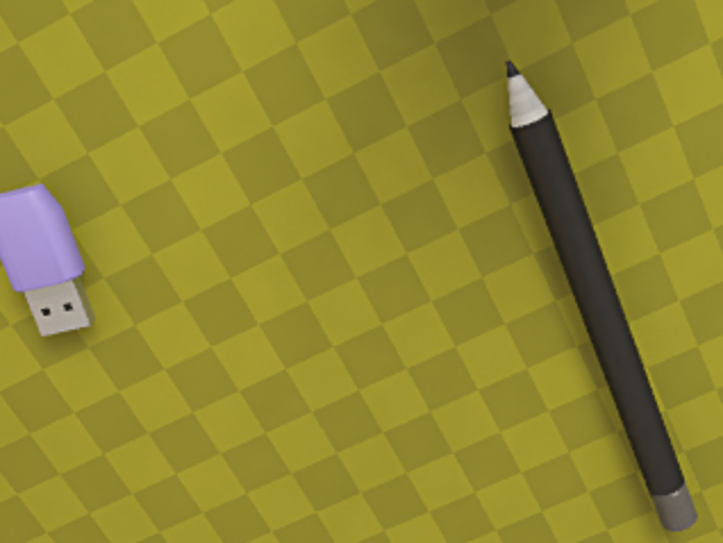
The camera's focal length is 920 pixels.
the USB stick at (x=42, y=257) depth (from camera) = 20.7 centimetres.
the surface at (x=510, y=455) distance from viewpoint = 23.0 centimetres.
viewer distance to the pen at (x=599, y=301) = 20.5 centimetres.
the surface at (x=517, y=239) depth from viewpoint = 21.1 centimetres.
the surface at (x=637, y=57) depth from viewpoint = 19.7 centimetres.
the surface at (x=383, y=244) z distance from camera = 21.3 centimetres.
